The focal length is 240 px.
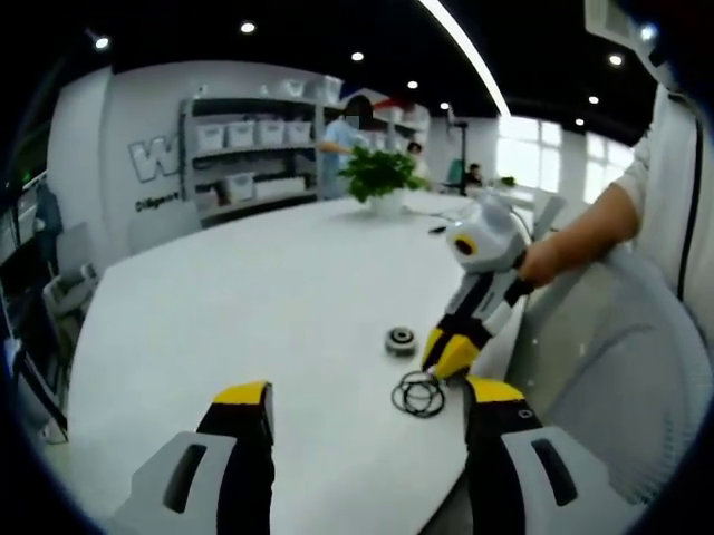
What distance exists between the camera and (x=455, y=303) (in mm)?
259

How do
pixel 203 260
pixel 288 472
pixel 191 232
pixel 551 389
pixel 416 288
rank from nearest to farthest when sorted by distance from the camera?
1. pixel 288 472
2. pixel 551 389
3. pixel 416 288
4. pixel 203 260
5. pixel 191 232

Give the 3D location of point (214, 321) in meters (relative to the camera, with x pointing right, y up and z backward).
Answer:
(-0.246, -0.078, -0.331)

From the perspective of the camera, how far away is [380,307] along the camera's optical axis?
1.252ft

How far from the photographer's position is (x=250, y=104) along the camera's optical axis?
5.688ft

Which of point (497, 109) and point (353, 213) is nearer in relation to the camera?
point (353, 213)

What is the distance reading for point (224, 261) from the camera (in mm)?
565

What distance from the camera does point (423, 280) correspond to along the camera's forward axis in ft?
1.519

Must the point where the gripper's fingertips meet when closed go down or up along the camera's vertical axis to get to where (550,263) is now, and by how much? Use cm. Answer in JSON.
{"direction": "up", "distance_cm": 7.1}

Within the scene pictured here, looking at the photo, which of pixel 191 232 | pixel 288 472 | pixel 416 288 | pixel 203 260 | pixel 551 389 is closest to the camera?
pixel 288 472

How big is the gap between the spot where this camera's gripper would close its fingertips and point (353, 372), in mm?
153

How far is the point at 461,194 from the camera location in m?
2.101

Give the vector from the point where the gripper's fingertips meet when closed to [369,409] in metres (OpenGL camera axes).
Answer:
(0.002, -0.077, -0.096)

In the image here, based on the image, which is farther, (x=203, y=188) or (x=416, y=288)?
(x=203, y=188)

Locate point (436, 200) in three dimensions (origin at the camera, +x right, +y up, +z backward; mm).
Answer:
(493, 504, -1510)

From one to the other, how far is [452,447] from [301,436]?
14.0 cm

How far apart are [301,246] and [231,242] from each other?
0.287 m

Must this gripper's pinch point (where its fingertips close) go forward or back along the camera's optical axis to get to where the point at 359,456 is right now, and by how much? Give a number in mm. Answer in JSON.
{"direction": "forward", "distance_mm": 48}

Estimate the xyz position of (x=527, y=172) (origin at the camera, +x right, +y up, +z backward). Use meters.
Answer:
(3.363, 2.107, -3.731)

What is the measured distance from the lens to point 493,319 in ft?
0.642

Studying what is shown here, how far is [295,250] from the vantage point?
0.626 metres

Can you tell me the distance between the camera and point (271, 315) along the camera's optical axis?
354mm

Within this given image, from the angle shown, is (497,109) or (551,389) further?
(497,109)

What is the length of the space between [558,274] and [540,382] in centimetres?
13.8

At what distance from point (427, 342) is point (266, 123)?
2363 millimetres

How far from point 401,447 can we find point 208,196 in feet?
8.002

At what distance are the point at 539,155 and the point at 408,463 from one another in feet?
17.956
